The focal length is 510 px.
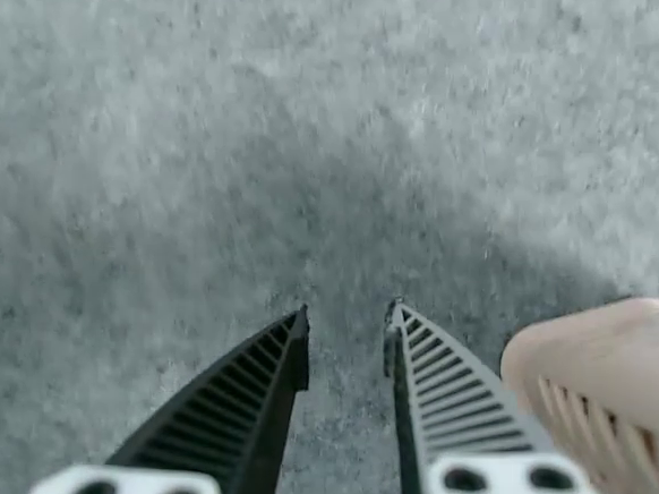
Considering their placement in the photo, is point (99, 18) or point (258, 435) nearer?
point (258, 435)

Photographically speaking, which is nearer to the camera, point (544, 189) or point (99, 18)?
point (544, 189)

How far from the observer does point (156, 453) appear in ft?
0.276

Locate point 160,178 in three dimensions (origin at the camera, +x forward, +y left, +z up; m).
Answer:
(0.208, 0.069, 0.028)

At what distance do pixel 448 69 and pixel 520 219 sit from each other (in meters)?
0.063

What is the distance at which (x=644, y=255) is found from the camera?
0.602ft

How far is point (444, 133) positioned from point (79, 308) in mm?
160

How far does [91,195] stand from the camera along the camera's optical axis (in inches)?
8.31

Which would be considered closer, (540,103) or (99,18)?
(540,103)

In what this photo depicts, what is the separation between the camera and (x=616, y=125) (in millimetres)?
187

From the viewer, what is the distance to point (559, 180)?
0.189 m

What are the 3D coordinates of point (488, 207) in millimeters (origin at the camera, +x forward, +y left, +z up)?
(191, -60, 15)

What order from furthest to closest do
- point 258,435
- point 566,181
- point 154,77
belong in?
point 154,77
point 566,181
point 258,435

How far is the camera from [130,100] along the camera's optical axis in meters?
0.212

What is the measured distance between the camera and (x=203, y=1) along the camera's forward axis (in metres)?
0.211

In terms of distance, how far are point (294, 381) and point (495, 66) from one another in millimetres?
143

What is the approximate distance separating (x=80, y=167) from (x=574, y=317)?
0.200 meters

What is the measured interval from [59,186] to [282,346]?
145 mm

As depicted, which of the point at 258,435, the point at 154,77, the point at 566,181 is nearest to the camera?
the point at 258,435

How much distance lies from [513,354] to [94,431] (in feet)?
0.535

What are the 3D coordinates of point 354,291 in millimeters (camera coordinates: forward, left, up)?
(195, -10, -17)

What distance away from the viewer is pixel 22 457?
207mm

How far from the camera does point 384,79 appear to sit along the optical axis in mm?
200
